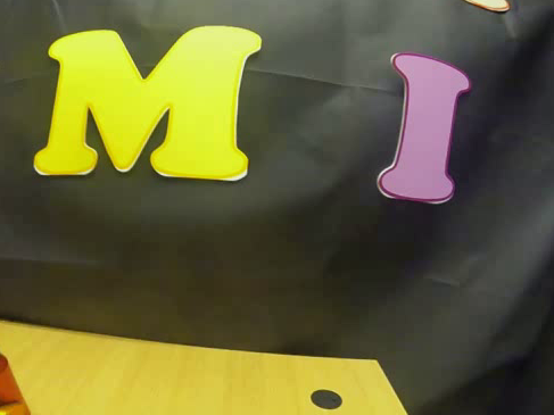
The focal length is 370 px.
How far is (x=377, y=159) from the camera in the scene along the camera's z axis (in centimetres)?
56.2

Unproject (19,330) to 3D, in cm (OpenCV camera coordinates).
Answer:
(-52.6, 25.4, 56.7)

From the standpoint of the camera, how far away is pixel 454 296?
2.047 ft

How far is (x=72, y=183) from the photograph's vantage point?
0.528 m

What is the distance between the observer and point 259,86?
535 millimetres

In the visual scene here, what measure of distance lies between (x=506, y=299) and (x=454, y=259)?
177mm

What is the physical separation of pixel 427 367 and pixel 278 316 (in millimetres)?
359

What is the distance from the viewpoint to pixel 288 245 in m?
0.581

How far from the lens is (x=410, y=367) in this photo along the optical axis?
654 millimetres

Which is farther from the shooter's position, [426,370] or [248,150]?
[426,370]

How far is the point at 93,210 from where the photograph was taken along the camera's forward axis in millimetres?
539

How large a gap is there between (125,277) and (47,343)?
0.232m

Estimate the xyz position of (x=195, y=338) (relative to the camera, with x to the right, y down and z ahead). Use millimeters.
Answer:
(-151, 272, 621)

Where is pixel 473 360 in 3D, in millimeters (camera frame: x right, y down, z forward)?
(448, 343, 649)

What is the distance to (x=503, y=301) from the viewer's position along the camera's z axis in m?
0.625

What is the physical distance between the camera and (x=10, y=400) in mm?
237

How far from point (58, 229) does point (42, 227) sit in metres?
0.033

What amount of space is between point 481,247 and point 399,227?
0.185 meters

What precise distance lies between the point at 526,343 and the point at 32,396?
985 millimetres

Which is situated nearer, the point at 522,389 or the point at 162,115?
the point at 162,115
